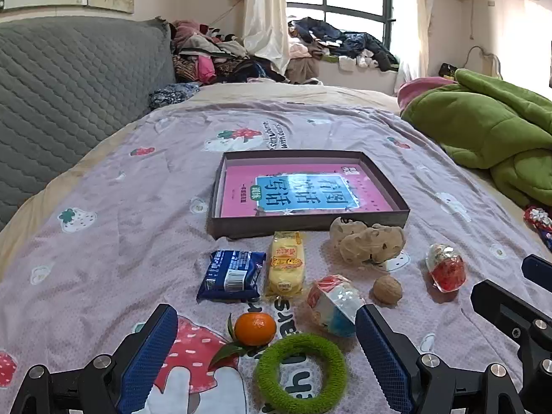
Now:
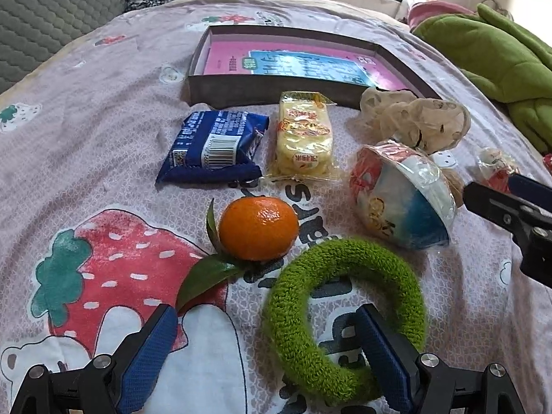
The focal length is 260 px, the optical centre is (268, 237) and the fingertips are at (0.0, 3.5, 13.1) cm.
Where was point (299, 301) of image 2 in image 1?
[271, 363]
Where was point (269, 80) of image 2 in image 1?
[268, 219]
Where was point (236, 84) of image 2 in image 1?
[245, 222]
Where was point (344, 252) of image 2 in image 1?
[297, 341]
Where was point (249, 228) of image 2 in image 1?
[249, 329]
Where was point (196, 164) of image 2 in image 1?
[221, 289]
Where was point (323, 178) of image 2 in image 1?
[295, 296]
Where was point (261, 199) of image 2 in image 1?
[256, 313]
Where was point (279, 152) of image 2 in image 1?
[270, 281]
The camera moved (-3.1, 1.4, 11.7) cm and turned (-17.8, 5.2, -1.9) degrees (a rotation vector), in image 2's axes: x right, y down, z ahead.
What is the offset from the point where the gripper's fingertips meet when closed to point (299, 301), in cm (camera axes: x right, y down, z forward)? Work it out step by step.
Same point in image 1: (271, 363)
Lens distortion: small
Corrected for the turn = (271, 363) rotated by (17.8, -5.2, 1.9) degrees = (245, 274)
Shift in x = 245 − 299 = -54 px
Pixels from centre = 245 − 268 = -23 px
Depth = (focal length × move right − pixels from centre × move ahead) / shift = (260 × (-3.1) − (-23) × 11.7) / (-54) = (-806 − (-269.1)) / (-54) = -536.9 / (-54) = 9.9 cm
Right of the camera = (x − centre x) × depth / focal length = (299 − 268) × 9.9 / 260 = 1.2 cm
Down from the camera = (y − centre y) × depth / focal length = (301 − 237) × 9.9 / 260 = 2.4 cm
From the fingertips = (right, down, depth) − fingertips = (1.2, 2.4, 9.9) − (0.0, 3.5, 13.1) = (1.2, -1.1, -3.2) cm
Between the fingers? maybe
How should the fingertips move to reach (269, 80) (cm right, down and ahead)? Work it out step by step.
Same point in image 1: (268, 219)
Lens distortion: too large to triangulate
Depth ≈ 21.0 cm
Right of the camera ≈ 0.1 cm
Down from the camera ≈ -14.6 cm
From the fingertips = (right, down, depth) − fingertips = (0.1, -14.6, 21.0) − (0.0, 3.5, 13.1) = (0.1, -18.1, 7.9) cm
Between the fingers? no
